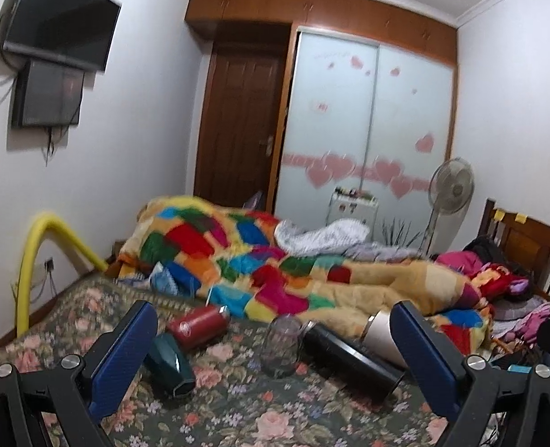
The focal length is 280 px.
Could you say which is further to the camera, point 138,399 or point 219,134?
point 219,134

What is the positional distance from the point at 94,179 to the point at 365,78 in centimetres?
216.7

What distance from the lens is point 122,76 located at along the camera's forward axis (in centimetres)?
140.4

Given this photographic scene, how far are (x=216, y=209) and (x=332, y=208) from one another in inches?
41.47

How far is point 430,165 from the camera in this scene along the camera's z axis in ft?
7.010

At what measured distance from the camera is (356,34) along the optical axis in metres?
1.888

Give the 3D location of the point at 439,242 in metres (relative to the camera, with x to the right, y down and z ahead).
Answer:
(1.455, 0.168, 2.146)

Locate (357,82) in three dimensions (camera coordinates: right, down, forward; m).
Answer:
(0.695, -1.181, 2.040)

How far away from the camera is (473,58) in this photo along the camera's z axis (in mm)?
1589

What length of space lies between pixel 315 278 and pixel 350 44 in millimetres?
2053

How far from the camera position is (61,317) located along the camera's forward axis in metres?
0.486

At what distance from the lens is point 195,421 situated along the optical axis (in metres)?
0.308

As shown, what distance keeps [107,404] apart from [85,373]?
1.3cm

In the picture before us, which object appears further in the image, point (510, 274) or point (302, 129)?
point (302, 129)

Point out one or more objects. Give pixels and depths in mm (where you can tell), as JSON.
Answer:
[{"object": "white cup", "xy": [379, 333], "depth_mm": 451}, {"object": "clear glass", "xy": [283, 346]}, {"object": "red flask", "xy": [198, 331], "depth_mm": 446}, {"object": "black flask", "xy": [352, 360], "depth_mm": 398}, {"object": "green cup", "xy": [171, 367], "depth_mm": 339}, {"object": "floral bedspread", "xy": [273, 439], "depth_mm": 297}]

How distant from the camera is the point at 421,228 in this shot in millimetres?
2242

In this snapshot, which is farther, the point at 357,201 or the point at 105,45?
the point at 357,201

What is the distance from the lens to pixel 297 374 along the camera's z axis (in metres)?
0.424
